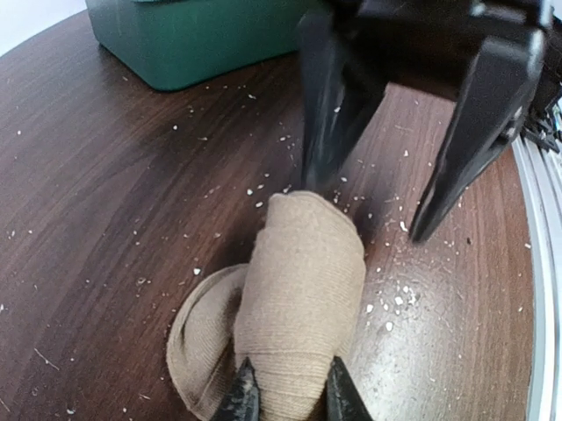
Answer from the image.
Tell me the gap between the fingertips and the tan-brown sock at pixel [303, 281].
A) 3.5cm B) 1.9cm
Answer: A
